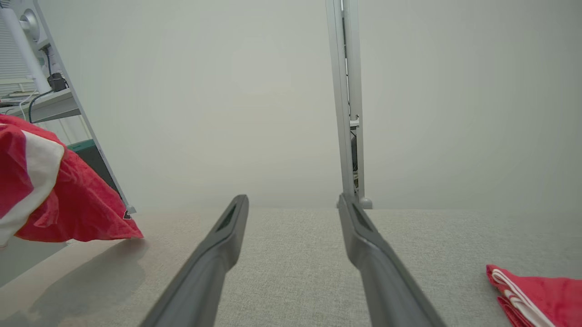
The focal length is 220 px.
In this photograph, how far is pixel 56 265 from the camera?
15.99 inches

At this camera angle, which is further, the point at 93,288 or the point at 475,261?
the point at 93,288

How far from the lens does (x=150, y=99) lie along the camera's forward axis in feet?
2.565

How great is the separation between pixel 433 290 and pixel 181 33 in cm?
83.4

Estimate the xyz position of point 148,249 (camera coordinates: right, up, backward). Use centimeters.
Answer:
(-26.0, -15.8, -40.6)

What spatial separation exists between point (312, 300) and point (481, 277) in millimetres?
191

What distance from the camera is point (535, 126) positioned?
1.721ft

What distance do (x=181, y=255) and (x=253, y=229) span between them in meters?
0.124

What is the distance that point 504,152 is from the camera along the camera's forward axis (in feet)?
1.858

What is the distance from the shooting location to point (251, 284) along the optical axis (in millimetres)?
286

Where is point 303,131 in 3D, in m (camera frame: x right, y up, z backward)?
(0.037, 0.094, -0.687)

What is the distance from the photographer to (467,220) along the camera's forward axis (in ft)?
1.167

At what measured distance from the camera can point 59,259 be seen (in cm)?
42.9

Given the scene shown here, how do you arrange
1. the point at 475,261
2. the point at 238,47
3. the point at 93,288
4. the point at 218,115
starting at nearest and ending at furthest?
the point at 475,261
the point at 93,288
the point at 238,47
the point at 218,115

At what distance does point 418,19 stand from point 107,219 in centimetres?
74.2

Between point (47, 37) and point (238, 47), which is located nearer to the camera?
point (238, 47)

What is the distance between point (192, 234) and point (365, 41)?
1.958ft

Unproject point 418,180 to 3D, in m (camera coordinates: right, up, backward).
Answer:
(0.371, -0.052, -0.657)

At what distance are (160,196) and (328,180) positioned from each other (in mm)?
707

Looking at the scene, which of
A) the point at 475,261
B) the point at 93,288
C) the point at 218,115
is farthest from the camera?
the point at 218,115

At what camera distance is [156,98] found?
77.3 cm

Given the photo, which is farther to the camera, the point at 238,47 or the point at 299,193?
the point at 299,193

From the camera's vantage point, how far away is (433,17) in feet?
1.666
